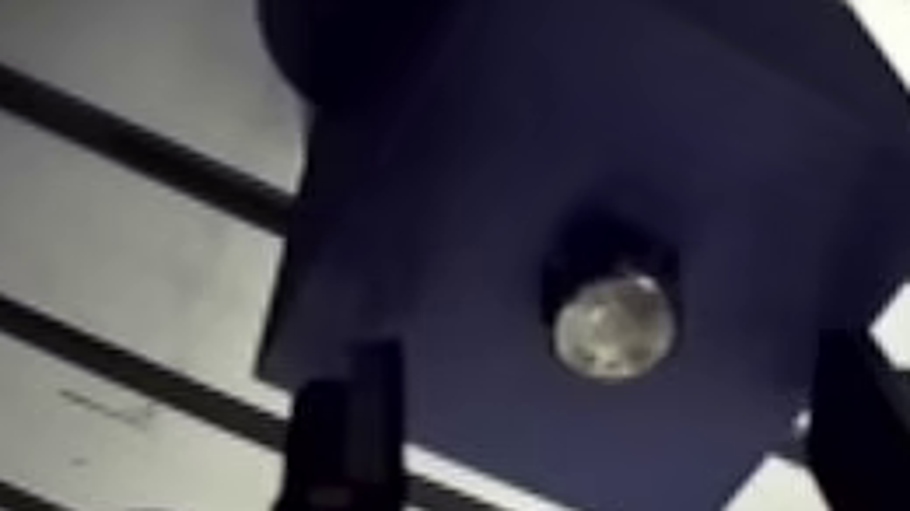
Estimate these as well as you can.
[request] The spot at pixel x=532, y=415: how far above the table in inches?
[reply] 2.9 inches
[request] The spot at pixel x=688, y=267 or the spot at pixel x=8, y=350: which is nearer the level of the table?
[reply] the spot at pixel x=8, y=350
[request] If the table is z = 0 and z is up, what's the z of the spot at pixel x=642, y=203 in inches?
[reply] 2.8 inches
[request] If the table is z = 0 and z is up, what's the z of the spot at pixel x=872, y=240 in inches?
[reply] 2.8 inches
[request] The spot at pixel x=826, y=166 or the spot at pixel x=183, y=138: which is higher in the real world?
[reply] the spot at pixel x=826, y=166
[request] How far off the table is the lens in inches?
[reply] 8.8 inches
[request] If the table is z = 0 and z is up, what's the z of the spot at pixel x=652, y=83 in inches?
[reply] 2.8 inches
